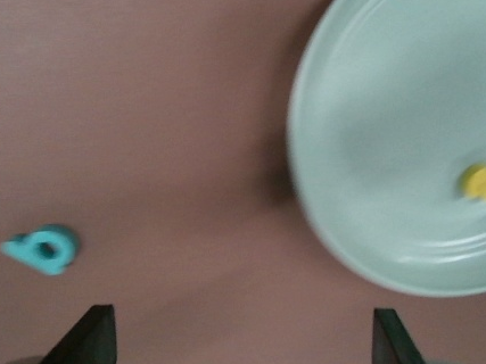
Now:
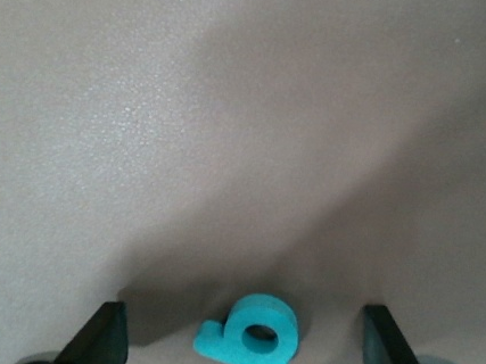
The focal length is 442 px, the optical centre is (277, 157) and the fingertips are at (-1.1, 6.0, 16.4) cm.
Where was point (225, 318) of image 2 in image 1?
[25, 235]
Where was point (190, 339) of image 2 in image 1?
[0, 244]
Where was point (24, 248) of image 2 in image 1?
out of view
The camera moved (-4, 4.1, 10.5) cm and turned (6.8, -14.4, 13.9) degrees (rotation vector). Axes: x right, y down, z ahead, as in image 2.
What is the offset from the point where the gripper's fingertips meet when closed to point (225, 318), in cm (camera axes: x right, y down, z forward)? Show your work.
Match in image 1: (25, 235)
Lens distortion: too large to triangulate
Depth by eye ~ 14.8 cm
Right of the camera = (x - centre x) * depth / focal length = (225 - 277) * 14.8 / 442 = -1.7 cm
Down from the camera = (y - centre y) * depth / focal length = (318 - 157) * 14.8 / 442 = 5.4 cm
From the fingertips = (right, down, depth) - fingertips = (-1.7, 5.4, 14.8) - (-1.1, 6.0, 16.4) = (-0.6, -0.6, -1.6) cm
If I closed now, would that point be between the fingertips? yes
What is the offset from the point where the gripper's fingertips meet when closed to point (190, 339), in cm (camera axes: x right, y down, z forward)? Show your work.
Match in image 1: (0, 244)
Lens distortion: small, but the point shifts too little to triangulate reliably
Depth by eye ~ 15.0 cm
Right of the camera = (x - centre x) * depth / focal length = (190 - 277) * 15.0 / 442 = -3.0 cm
Down from the camera = (y - centre y) * depth / focal length = (339 - 157) * 15.0 / 442 = 6.2 cm
From the fingertips = (right, down, depth) - fingertips = (-3.0, 6.2, 15.0) - (-1.1, 6.0, 16.4) = (-1.9, 0.2, -1.4) cm
If I closed now, would that point be between the fingertips? yes
